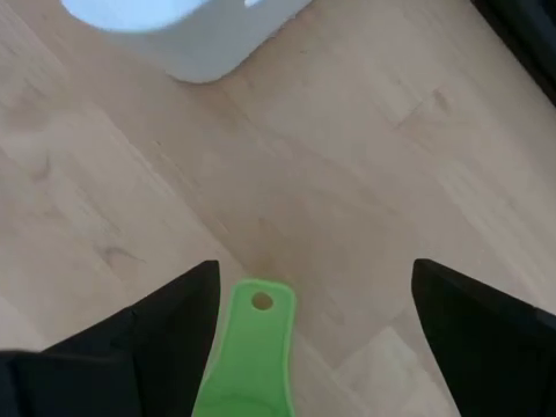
camera range gap the spot at pixel (405, 228) over the spot at pixel (170, 328)	4 inches
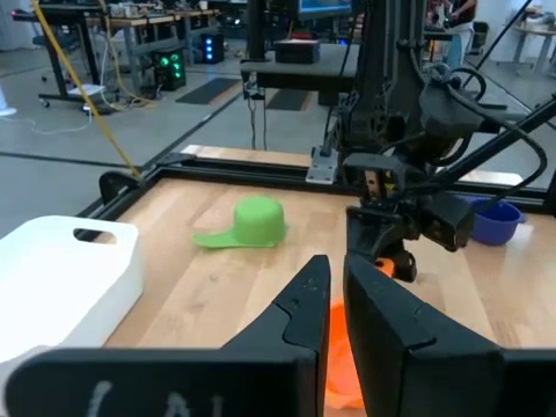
camera range gap the spot at pixel (102, 189) over the spot at pixel (241, 320)	10 inches
